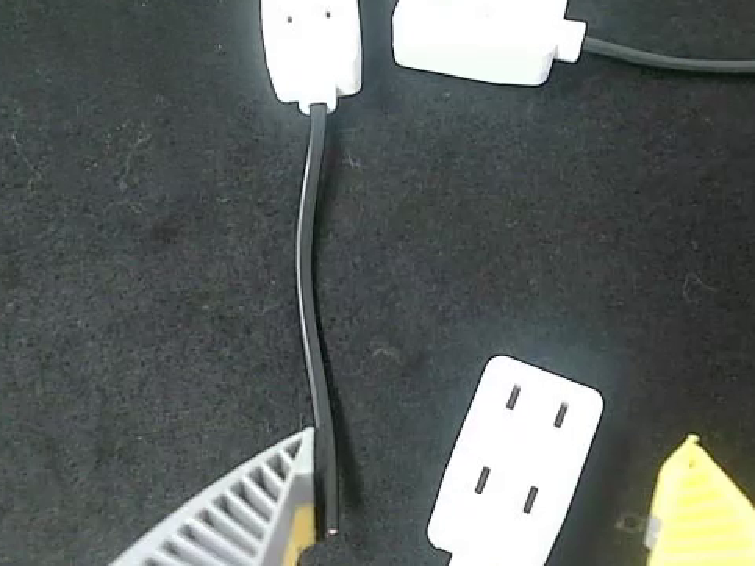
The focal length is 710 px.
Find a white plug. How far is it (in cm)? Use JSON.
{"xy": [518, 460], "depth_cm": 16.6}
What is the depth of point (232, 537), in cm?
10.1
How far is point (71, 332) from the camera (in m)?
0.208
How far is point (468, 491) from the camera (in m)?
0.166
